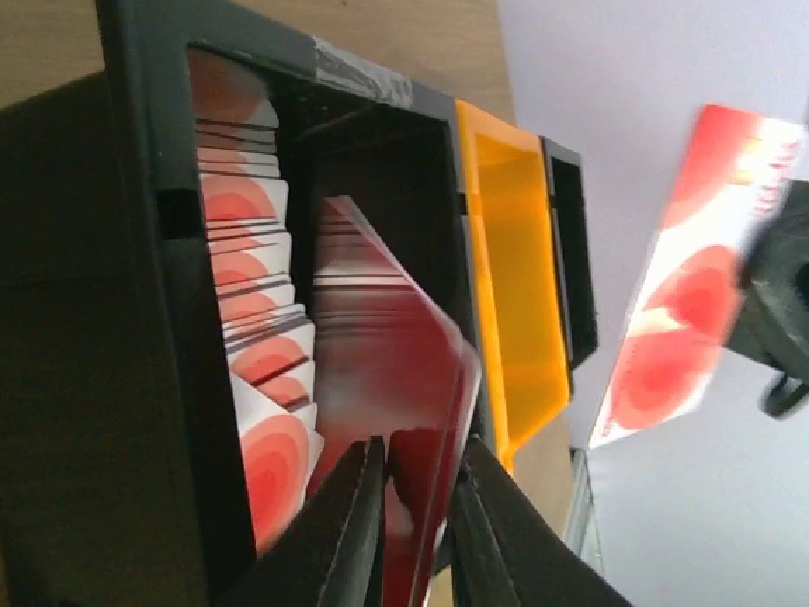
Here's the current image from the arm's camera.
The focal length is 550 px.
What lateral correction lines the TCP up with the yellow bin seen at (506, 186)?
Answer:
It's 1.9 in to the right.
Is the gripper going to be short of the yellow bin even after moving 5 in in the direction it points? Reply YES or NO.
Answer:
YES
